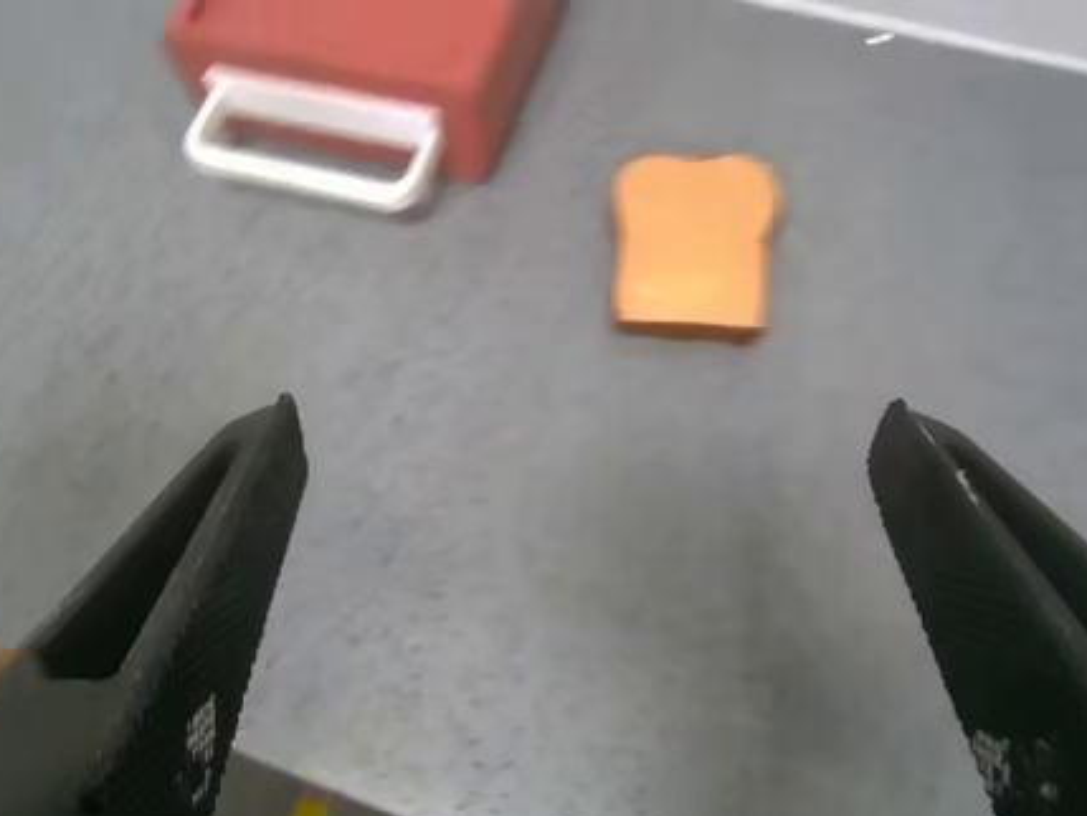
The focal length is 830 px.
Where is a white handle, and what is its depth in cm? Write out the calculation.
Location: (335, 112)
Endpoints: (303, 193), (324, 86)
Size in pixels = sqrt((324 - 303)^2 + (193 - 86)^2) = 109 px
Real size ≈ 6.3 cm
Distance from the camera = focal length * real size / size in pixels = 830 * 6.3 / 109 = 48.0 cm
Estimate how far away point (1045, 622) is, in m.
0.083
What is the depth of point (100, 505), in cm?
45.1
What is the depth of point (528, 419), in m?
0.453
